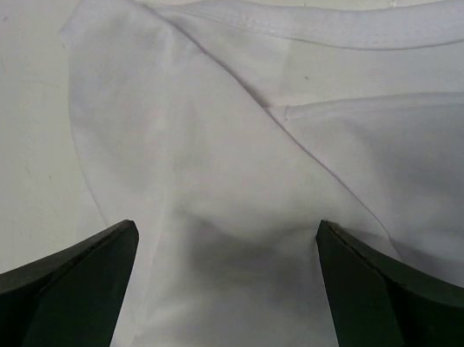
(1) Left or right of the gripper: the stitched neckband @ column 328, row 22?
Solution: For the stitched neckband @ column 328, row 22, it's right.
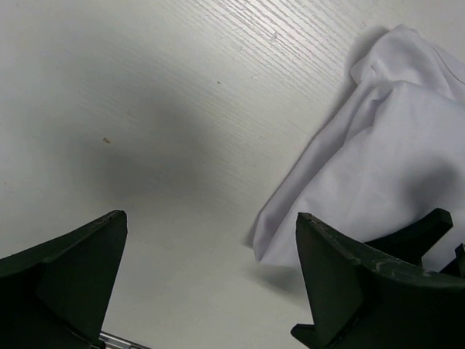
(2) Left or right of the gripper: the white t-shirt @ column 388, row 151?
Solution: For the white t-shirt @ column 388, row 151, it's right.
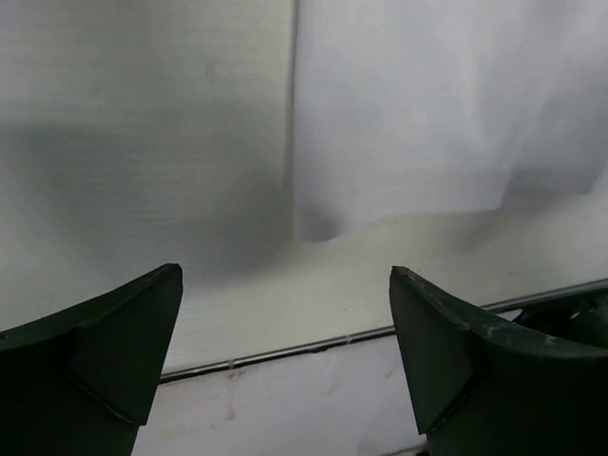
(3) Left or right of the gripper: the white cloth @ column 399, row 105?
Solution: For the white cloth @ column 399, row 105, it's right.
